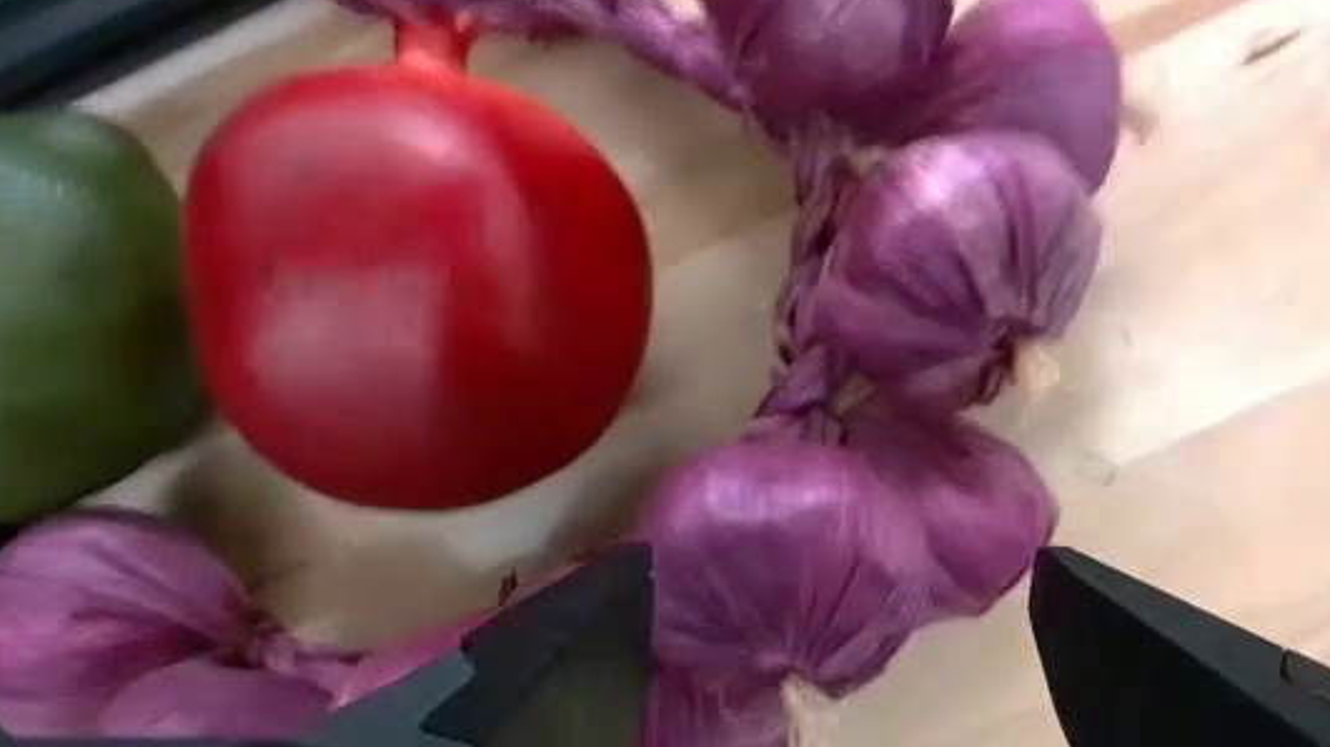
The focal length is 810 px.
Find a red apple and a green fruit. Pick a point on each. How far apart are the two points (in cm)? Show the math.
Red apple: at (419, 282), depth ≈ 12.2 cm
Green fruit: at (68, 302), depth ≈ 14.6 cm
Offset across the image ≈ 7.5 cm
Depth offset = 14.6 - 12.2 = 2.4 cm
Total distance = sqrt(offset across the image^2 + depth offset^2) = sqrt(7.5^2 + 2.4^2) = 7.9 cm
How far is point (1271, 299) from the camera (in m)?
0.190
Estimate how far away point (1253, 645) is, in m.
0.076
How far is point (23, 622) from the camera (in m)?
0.156
